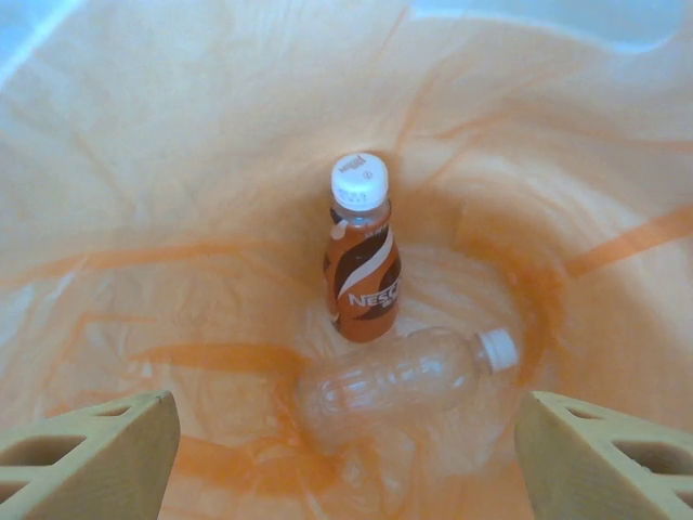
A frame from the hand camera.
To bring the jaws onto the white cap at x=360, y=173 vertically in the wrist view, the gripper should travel 0.01 metres up.
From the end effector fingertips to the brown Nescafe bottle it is 0.17 metres.
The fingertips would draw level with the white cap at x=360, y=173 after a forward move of 0.16 metres.
